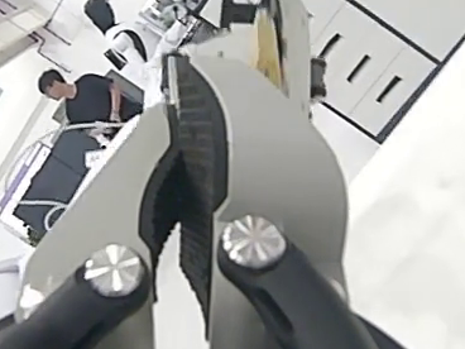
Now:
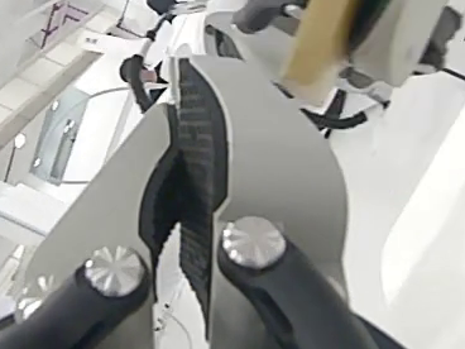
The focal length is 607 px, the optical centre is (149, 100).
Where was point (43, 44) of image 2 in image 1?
out of view
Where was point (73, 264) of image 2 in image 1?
on the gripper
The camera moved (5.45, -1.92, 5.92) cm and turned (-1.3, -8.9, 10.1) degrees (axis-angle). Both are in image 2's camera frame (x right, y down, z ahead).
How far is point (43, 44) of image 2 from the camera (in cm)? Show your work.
In image 1: out of view, so can't triangulate
Depth ≈ 652.0 cm
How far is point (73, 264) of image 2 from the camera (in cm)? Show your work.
In image 1: it moves with the camera, so can't triangulate
Depth ≈ 9.2 cm
